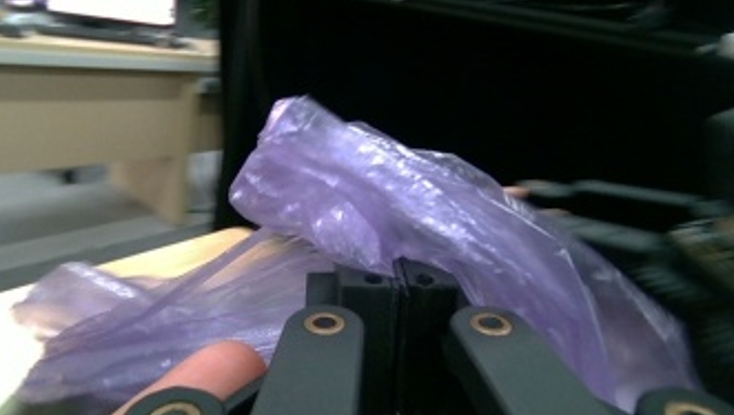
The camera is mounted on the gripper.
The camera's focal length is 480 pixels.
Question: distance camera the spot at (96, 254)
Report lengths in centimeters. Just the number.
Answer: 172.8

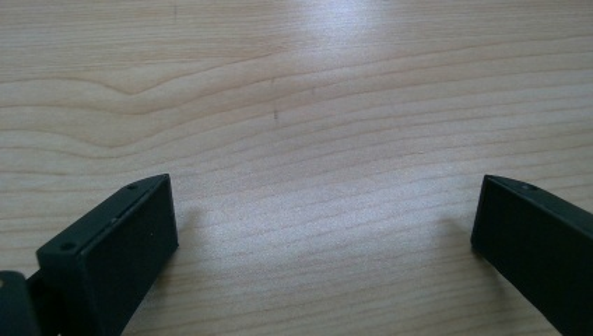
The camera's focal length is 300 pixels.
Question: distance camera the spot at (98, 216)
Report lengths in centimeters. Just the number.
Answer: 6.4

